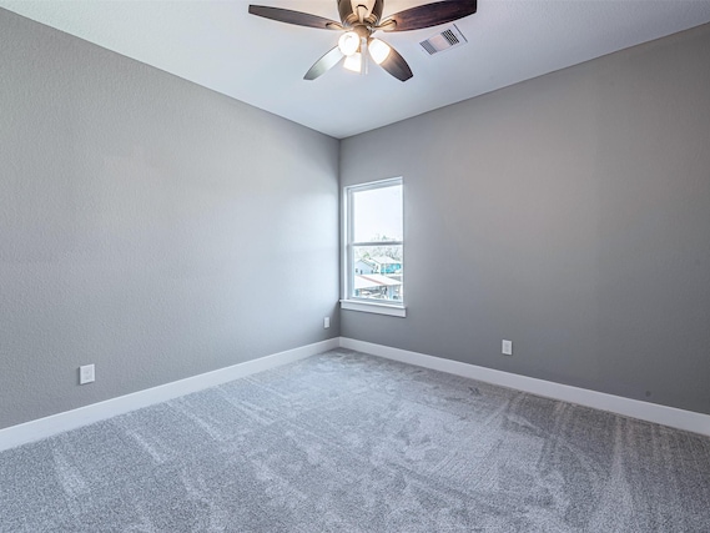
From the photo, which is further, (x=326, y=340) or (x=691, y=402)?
(x=326, y=340)

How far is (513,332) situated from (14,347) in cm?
366

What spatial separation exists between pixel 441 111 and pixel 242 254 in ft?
8.01

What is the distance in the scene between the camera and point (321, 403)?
9.01 feet

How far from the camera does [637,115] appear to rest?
2.50 metres

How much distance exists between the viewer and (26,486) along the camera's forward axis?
1737mm

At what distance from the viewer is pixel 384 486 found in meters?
1.76

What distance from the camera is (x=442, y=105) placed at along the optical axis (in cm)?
344

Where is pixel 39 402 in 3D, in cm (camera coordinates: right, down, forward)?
(-206, 89, 222)

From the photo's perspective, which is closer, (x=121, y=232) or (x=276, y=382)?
(x=121, y=232)

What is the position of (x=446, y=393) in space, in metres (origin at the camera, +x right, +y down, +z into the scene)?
(0.77, 1.08, 2.94)

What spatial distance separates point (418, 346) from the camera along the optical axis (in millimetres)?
3688

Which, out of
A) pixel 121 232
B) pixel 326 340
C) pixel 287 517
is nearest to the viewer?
pixel 287 517

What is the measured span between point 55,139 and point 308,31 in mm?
1842

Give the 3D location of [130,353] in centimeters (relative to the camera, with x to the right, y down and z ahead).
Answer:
(-173, 67, 263)

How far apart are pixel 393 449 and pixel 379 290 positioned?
7.39 feet

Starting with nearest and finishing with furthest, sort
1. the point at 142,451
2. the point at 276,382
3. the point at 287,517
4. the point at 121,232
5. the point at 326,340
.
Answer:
1. the point at 287,517
2. the point at 142,451
3. the point at 121,232
4. the point at 276,382
5. the point at 326,340

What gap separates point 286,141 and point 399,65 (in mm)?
1833

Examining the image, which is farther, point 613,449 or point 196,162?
point 196,162

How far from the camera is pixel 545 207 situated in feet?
9.53

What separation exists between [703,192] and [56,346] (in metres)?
4.40

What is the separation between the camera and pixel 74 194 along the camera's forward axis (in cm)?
236

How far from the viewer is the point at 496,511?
1.60 metres
